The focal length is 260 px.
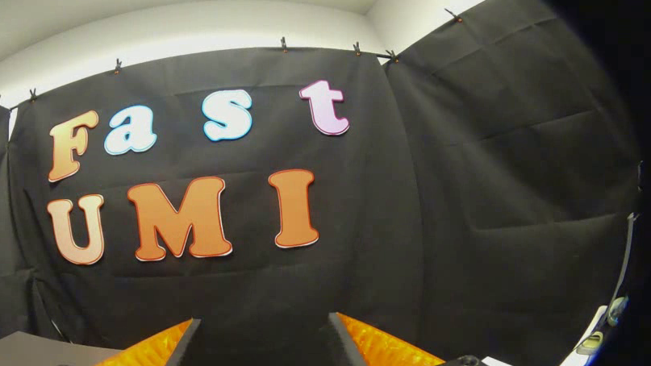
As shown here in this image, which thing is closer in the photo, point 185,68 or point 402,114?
point 185,68

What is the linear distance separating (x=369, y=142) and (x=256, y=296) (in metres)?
0.824

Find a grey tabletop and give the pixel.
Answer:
[18, 363]

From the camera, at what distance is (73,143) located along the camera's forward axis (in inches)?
29.91

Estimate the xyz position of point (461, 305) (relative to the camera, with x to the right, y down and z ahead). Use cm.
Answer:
(59.1, 51.9, 86.1)

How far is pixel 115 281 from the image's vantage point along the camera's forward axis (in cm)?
72.0

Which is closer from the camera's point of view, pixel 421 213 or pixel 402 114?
pixel 421 213

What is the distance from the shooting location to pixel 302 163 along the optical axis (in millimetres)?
993

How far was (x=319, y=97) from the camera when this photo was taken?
42.66 inches

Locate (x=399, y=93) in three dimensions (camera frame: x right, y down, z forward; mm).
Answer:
(389, -509, 1221)

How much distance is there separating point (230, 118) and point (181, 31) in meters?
0.789

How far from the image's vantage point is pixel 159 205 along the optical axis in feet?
2.685

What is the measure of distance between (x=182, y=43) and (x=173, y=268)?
125.9 centimetres

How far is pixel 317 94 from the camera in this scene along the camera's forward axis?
1085 mm

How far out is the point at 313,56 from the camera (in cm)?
114.9

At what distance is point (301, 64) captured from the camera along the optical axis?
1.116 meters

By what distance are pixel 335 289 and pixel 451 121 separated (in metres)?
0.913
